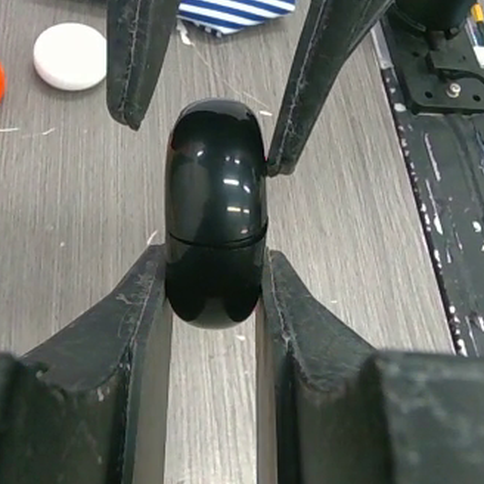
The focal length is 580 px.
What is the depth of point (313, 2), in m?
0.10
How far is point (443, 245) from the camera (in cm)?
37.0
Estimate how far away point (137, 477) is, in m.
0.09
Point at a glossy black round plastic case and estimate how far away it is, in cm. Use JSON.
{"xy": [214, 170], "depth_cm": 11.0}
